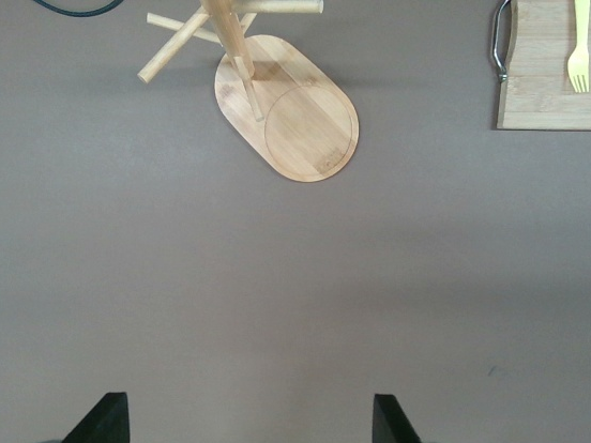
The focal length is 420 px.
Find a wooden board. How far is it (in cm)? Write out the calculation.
Pixel: (307, 133)
Edges: (250, 144), (322, 72)
Size in pixels = sqrt((322 - 250)^2 + (144 - 72)^2) = 102 px
Actual size ≈ 13.5 cm
Depth = focal length * actual size / size in pixels = 420 * 13.5 / 102 = 55.6 cm
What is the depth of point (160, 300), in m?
0.632
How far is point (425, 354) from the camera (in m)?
0.637
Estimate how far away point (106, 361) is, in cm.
65.4
